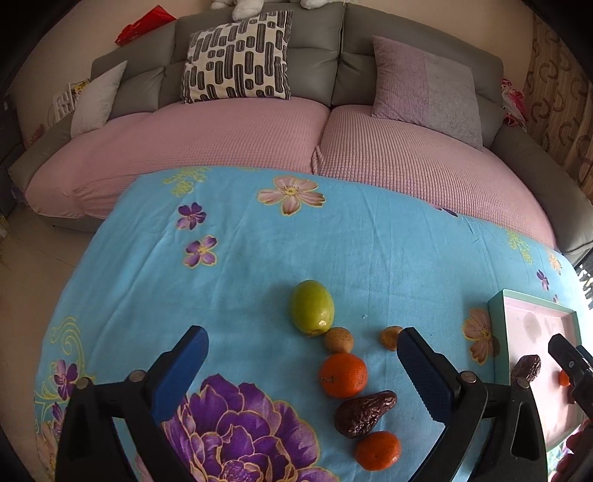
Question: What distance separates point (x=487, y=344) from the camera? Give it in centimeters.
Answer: 18.8 cm

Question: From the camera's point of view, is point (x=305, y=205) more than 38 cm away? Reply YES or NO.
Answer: NO

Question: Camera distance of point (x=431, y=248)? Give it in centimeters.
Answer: 26.4 cm

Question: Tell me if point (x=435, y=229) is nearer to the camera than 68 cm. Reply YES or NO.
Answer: YES

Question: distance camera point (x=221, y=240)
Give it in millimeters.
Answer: 248 mm

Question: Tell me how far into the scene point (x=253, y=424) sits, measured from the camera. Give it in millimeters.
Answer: 146 mm

